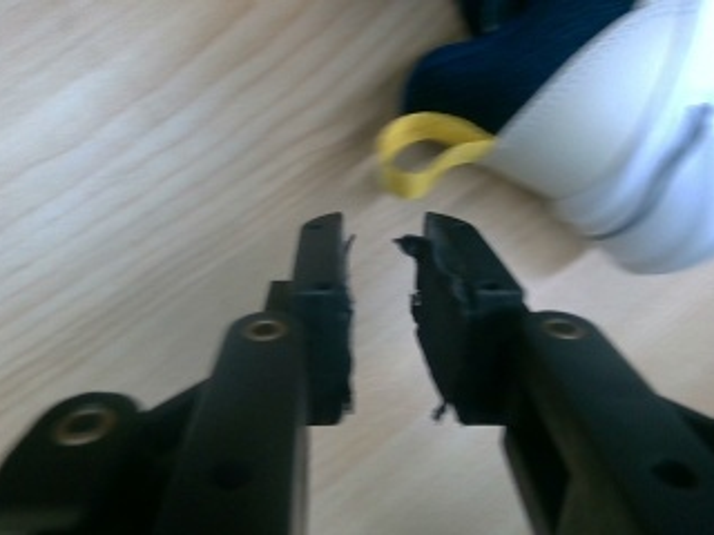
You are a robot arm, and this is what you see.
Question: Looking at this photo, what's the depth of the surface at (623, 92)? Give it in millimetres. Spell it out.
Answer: one hundred forty-two millimetres

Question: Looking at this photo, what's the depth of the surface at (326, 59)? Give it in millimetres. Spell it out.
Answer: one hundred eighty-five millimetres

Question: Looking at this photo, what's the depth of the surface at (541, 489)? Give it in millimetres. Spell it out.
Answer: seventy-two millimetres

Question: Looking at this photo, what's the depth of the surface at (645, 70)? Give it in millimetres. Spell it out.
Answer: one hundred forty millimetres

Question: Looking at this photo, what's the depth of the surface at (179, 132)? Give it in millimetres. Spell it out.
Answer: one hundred seventy-seven millimetres

